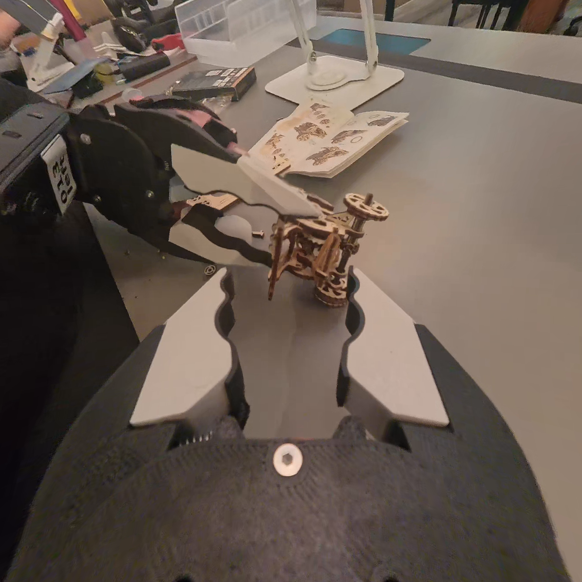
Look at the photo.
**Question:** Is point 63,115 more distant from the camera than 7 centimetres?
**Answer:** yes

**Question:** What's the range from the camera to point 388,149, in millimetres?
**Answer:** 323 millimetres

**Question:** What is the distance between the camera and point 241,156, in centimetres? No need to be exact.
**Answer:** 15 centimetres

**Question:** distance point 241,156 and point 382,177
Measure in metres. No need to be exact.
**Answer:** 0.21 metres

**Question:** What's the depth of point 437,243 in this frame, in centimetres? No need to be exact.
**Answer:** 23 centimetres

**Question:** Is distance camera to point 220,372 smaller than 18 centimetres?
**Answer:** yes

